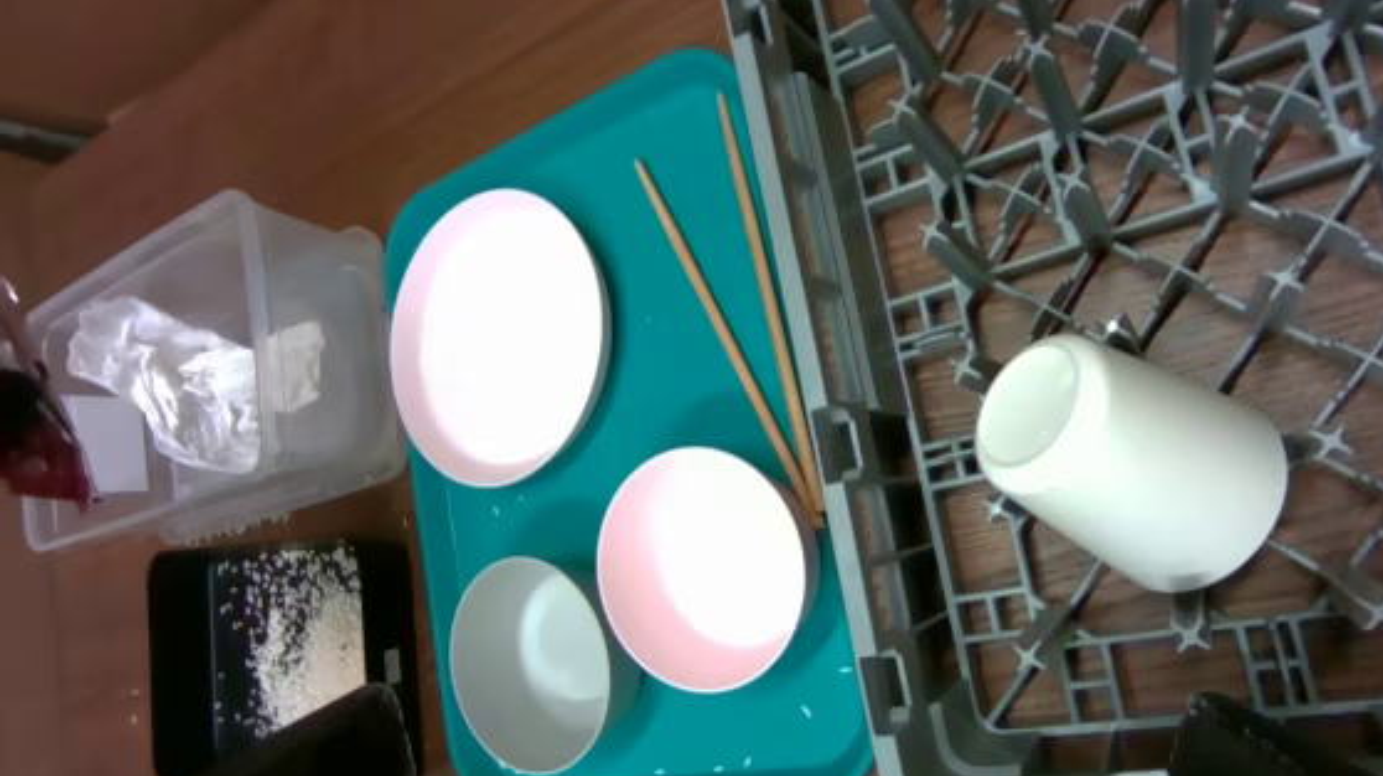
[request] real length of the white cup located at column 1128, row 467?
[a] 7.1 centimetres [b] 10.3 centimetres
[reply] [b] 10.3 centimetres
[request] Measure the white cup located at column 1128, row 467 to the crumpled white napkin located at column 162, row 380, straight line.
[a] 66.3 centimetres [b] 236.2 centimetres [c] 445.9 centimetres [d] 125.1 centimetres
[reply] [a] 66.3 centimetres
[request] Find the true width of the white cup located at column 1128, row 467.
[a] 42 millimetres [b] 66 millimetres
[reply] [b] 66 millimetres
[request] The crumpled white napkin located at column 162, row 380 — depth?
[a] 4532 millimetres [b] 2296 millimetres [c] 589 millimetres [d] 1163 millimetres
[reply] [c] 589 millimetres
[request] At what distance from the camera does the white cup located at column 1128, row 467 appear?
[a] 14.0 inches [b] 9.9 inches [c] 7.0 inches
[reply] [b] 9.9 inches
